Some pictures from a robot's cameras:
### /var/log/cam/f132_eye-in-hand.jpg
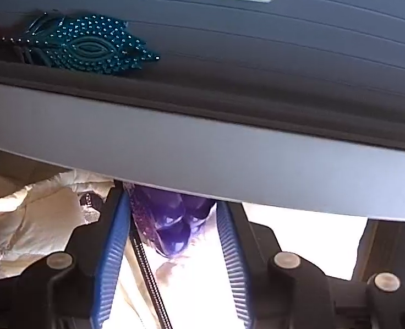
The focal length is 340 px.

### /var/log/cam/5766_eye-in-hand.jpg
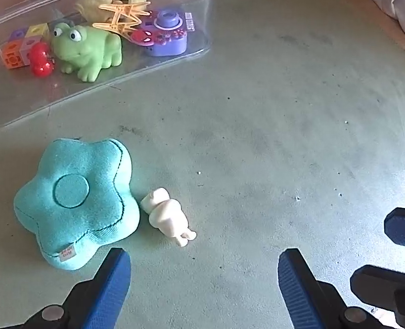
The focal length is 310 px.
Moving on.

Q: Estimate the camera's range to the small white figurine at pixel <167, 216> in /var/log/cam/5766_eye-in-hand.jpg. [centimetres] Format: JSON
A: {"estimate_cm": 16.5}
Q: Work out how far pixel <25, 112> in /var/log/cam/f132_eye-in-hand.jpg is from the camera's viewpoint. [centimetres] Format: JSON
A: {"estimate_cm": 7.2}
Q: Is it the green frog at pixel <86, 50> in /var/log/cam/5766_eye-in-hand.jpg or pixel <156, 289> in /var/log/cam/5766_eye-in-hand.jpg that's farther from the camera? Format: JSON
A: {"estimate": "green frog at pixel <86, 50> in /var/log/cam/5766_eye-in-hand.jpg"}
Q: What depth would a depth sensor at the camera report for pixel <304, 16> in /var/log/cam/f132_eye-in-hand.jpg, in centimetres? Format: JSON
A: {"estimate_cm": 9.3}
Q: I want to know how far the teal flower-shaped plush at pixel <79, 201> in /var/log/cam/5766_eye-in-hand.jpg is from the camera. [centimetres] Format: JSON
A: {"estimate_cm": 15.8}
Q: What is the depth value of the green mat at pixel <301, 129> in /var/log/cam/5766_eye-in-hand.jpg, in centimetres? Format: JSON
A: {"estimate_cm": 22.6}
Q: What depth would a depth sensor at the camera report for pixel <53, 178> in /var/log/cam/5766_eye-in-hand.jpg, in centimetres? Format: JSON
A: {"estimate_cm": 16.2}
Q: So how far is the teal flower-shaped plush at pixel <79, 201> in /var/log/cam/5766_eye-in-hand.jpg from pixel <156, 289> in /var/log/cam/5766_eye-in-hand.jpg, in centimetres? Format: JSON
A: {"estimate_cm": 6.6}
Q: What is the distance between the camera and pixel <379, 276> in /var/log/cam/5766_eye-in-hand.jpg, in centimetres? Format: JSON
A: {"estimate_cm": 9.0}
